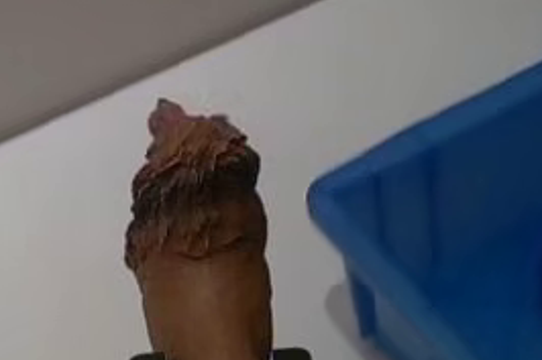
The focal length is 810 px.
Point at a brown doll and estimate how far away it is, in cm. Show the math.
Location: (194, 238)
Edges: (147, 325), (269, 318)
Apparent span = sqrt((269 - 147)**2 + (325 - 318)**2) = 122 px
Actual span ~ 2.6 cm
Depth = focal length * actual span / apparent span = 810 * 2.6 / 122 = 17.3 cm
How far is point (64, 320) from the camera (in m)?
0.356
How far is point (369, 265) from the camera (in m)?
0.255
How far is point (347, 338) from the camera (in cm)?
31.8
